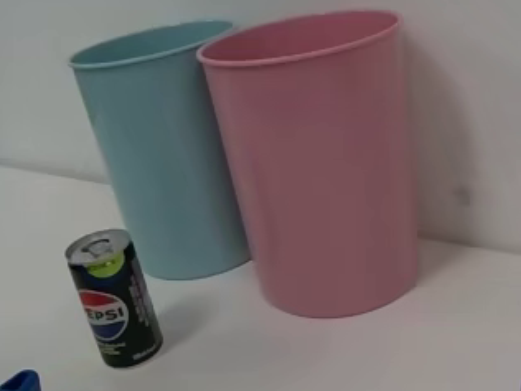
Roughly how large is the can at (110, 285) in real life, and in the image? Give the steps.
True size ≈ 11.2 cm
Edges: (93, 232), (137, 364)
Apparent size = √((137 - 93)² + (364 - 232)²) = 139 px
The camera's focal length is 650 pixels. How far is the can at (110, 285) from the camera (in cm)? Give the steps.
Depth = focal length × true size / apparent size = 650 × 11.2 / 139 = 52.4 cm
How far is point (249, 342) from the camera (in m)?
0.532
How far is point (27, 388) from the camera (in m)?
0.137
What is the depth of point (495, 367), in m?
0.453
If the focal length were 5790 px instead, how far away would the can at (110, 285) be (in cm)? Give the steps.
Depth = focal length × true size / apparent size = 5790 × 11.2 / 139 = 466.5 cm
